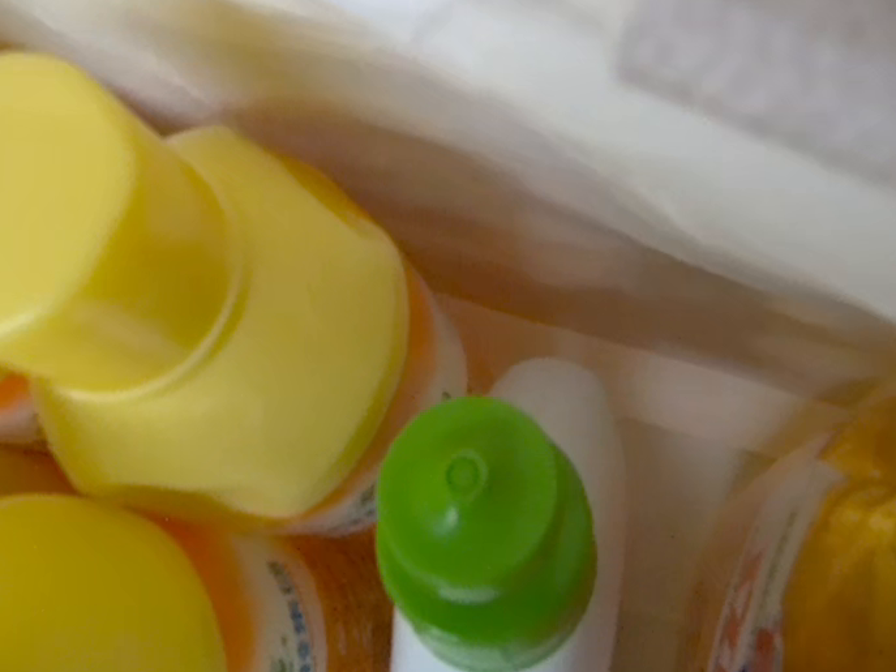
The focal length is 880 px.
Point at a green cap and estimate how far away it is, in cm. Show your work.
Location: (483, 512)
Edges: (377, 551), (590, 520)
Size in the image = √((590 − 377)² + (551 − 520)²) = 215 px
Actual size ≈ 2.7 cm
Distance from the camera = focal length × actual size ÷ size in the image = 880 × 2.7 ÷ 215 = 11.1 cm
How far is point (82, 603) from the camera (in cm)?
10.5
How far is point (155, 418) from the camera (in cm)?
10.3
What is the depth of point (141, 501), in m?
0.12
